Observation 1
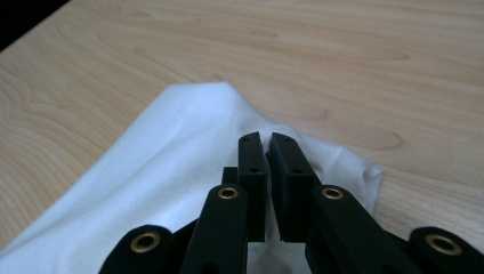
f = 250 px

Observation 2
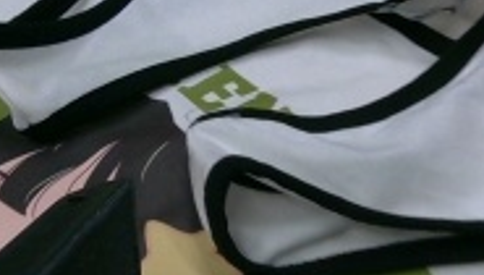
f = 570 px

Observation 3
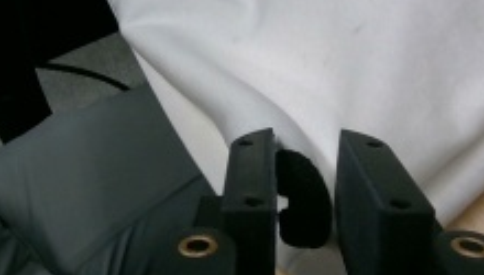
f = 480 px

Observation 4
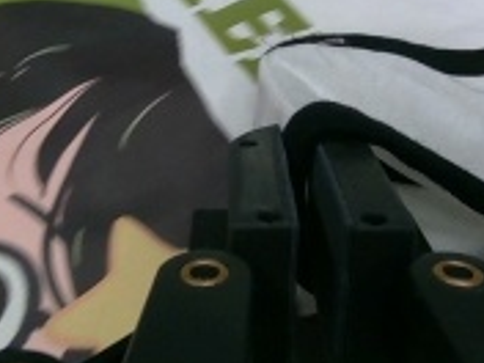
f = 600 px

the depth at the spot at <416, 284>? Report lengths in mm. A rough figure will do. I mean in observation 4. ~67 millimetres.
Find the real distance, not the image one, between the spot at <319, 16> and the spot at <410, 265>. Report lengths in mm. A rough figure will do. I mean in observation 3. ~123 millimetres.
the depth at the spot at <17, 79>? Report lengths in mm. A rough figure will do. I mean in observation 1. ~310 millimetres.
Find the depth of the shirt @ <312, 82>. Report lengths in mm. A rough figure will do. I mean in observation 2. ~221 millimetres.
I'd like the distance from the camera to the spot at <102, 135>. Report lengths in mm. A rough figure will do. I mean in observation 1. ~204 millimetres.
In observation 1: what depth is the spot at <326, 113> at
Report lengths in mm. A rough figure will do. ~154 millimetres.
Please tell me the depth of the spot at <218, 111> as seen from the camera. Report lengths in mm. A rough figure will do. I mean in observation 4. ~140 millimetres.
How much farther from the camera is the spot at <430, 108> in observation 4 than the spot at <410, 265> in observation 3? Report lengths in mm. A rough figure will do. 51 millimetres.
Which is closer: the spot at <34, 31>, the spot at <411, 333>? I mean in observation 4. The spot at <411, 333>.
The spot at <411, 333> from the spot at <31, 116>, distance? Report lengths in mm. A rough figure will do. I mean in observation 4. ~105 millimetres.
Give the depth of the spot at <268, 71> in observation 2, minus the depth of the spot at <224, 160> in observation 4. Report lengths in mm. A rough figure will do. 97 millimetres.
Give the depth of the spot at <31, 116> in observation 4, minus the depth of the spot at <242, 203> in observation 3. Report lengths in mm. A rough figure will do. 68 millimetres.
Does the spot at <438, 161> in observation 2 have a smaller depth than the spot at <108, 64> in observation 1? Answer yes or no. Yes.
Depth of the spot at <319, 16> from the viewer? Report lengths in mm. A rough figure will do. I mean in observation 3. ~176 millimetres.
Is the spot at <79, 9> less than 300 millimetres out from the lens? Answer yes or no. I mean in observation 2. Yes.
